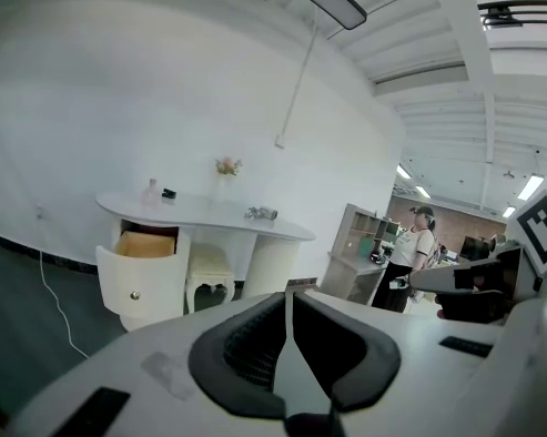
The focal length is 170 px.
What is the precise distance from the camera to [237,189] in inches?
48.44

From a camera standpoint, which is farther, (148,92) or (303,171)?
(303,171)

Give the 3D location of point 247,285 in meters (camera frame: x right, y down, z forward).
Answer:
(-0.170, 0.443, 1.067)

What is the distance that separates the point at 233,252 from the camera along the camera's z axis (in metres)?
1.350

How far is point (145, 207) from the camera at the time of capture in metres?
0.600

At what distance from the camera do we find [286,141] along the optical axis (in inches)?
50.31

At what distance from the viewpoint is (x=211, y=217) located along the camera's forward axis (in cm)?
75.9

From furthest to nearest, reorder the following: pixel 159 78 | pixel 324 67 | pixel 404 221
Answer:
1. pixel 404 221
2. pixel 324 67
3. pixel 159 78

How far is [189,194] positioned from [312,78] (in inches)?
56.07

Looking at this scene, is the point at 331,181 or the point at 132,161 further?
the point at 331,181

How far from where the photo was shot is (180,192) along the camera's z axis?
1.066 metres

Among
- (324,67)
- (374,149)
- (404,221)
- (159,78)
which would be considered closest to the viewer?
(159,78)

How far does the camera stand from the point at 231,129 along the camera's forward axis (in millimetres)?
1086

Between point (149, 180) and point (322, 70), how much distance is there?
67.36 inches

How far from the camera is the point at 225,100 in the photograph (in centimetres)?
100.8

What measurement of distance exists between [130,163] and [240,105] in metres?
0.841

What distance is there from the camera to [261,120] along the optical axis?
45.24 inches

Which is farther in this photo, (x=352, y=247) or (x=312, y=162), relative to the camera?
(x=352, y=247)

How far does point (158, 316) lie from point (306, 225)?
4.450ft

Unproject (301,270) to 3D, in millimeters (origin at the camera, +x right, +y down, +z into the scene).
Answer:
(288, 548, 1721)

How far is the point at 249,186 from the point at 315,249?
3.175 feet

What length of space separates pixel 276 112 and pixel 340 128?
2.288ft

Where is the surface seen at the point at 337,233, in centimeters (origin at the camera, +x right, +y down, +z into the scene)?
(72.2, 17.3, 180.6)
